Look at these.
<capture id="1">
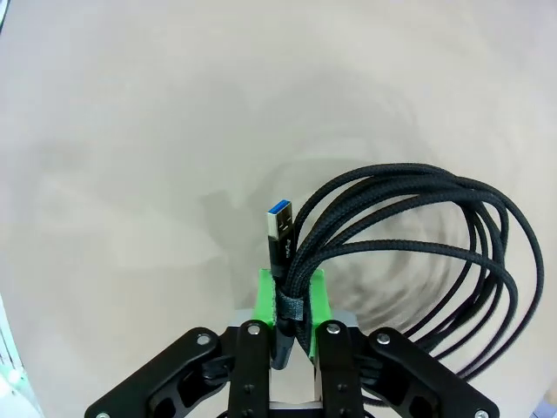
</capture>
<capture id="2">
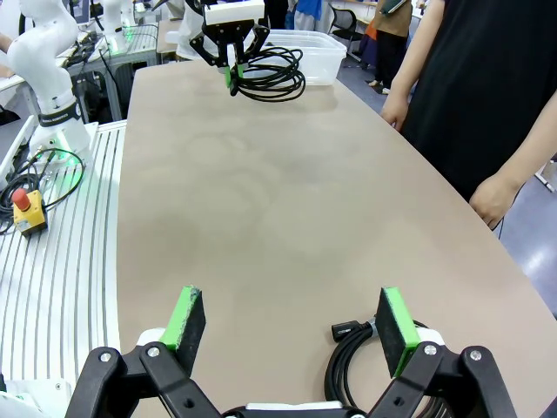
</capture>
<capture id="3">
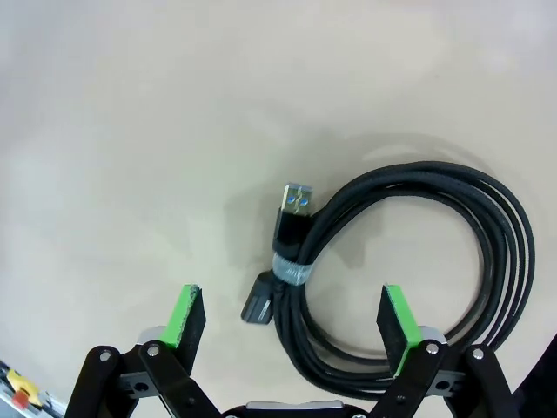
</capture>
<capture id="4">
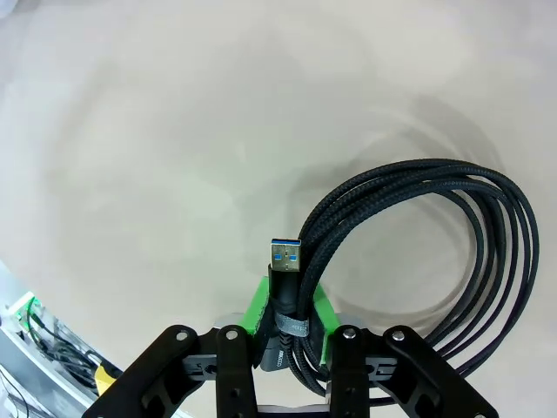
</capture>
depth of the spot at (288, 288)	12.8 centimetres
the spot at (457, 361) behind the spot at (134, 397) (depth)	12.3 centimetres
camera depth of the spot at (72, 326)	27.9 centimetres
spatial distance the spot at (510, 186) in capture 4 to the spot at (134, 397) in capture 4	17.9 centimetres
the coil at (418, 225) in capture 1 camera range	18.0 centimetres
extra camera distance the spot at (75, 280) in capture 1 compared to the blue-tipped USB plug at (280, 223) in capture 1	4.7 centimetres
